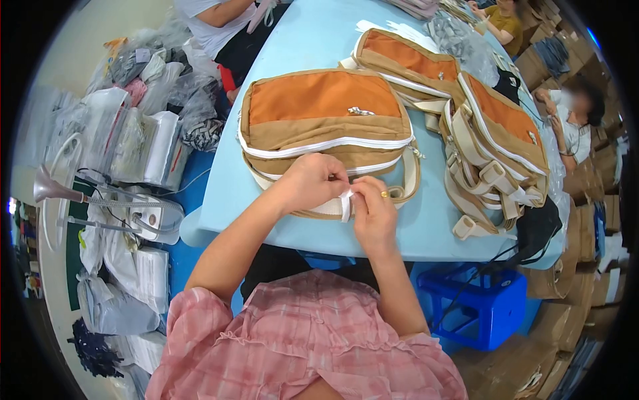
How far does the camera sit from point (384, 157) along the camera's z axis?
1.043 feet

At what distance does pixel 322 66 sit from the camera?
407 mm

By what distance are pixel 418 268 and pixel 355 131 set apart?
1.098 m

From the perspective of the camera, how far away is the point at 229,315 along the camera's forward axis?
23.7 centimetres

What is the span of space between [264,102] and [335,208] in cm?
21.0

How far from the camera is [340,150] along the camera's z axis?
0.324 metres

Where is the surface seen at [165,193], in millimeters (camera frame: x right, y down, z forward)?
(-1056, -47, 1061)

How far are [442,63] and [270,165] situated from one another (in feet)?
1.705

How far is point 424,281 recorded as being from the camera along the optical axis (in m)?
1.013

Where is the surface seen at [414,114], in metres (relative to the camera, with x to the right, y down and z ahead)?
(0.199, -0.188, 0.387)

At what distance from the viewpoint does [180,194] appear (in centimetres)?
106.9

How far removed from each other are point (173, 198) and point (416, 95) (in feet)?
4.576

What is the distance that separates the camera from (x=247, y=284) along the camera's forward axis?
0.530 metres

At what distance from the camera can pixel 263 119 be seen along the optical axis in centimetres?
29.2

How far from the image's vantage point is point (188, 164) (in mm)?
1093

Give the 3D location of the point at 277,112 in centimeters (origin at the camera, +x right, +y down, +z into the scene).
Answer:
(-7.3, -14.2, 30.2)

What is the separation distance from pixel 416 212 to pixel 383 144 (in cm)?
13.8
